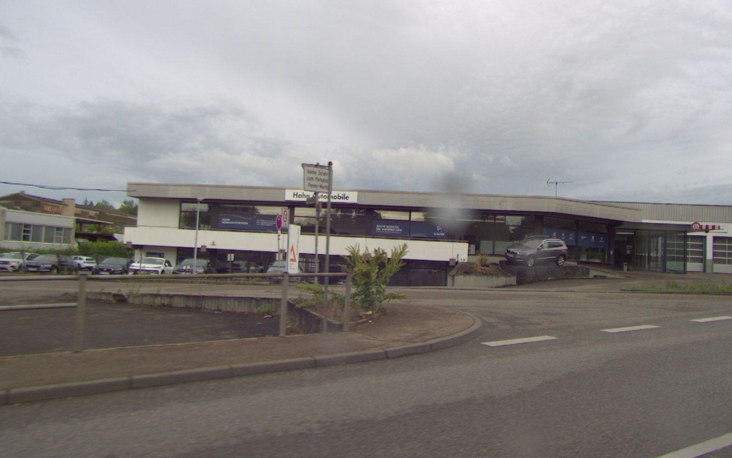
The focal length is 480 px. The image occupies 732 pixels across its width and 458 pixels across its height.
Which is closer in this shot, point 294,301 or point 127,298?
point 294,301

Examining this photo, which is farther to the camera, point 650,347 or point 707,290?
point 707,290

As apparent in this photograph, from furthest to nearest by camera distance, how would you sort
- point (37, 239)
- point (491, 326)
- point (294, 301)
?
point (37, 239), point (294, 301), point (491, 326)

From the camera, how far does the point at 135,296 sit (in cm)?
1342

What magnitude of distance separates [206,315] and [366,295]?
13.8ft

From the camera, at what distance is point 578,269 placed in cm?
3205

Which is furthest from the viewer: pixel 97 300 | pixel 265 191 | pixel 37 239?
pixel 37 239

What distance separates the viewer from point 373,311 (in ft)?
28.7

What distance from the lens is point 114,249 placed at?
63530 millimetres

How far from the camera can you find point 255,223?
121 ft

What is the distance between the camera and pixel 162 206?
37455mm

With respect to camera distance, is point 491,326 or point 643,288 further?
point 643,288

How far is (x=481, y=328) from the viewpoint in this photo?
26.9 feet

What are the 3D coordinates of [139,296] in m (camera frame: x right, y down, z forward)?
(-6.42, 1.82, 13.41)

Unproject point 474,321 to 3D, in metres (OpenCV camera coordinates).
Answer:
(1.85, 1.52, 8.34)

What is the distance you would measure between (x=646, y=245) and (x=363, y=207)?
2479 cm

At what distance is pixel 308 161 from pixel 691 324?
8434 millimetres

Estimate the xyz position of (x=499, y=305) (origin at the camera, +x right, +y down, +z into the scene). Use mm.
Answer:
(3251, 1797, 11995)

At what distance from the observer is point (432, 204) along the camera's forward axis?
113ft

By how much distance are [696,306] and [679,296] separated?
8.85 feet

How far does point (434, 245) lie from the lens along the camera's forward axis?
110 feet

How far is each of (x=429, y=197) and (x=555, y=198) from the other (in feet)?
27.3

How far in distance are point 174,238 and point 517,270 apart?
2427cm
